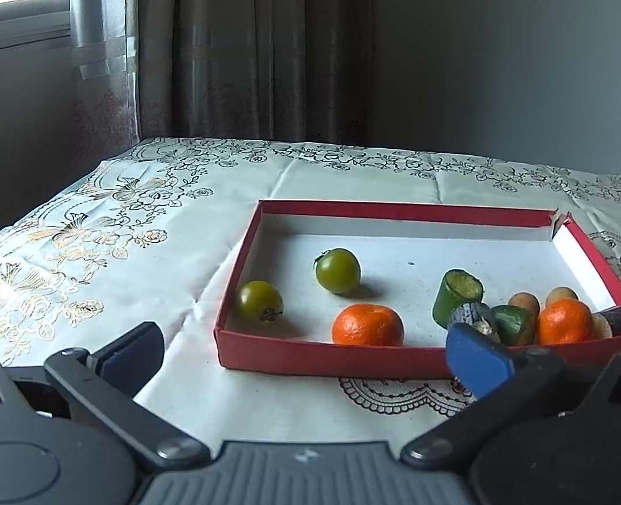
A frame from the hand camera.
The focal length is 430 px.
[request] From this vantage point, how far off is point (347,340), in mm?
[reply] 254 millimeters
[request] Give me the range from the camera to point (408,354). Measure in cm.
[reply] 24.3 centimeters
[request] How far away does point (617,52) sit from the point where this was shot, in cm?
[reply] 81.9 centimeters
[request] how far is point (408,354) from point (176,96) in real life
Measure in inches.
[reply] 27.1 inches
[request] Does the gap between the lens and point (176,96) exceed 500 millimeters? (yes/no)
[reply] yes
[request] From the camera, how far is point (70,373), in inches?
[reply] 3.2 inches
